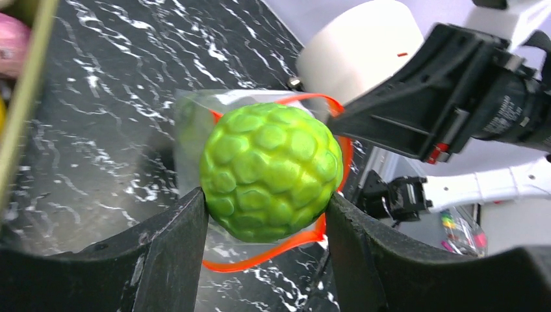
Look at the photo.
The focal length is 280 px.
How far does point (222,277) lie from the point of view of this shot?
Approx. 0.423 meters

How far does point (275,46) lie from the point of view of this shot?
Approx. 0.660 meters

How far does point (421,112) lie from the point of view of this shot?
Approx. 0.225 meters

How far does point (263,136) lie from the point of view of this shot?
Approx. 0.117 meters

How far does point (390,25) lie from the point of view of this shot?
Approx. 0.469 meters

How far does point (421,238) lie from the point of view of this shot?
Approx. 0.741 meters

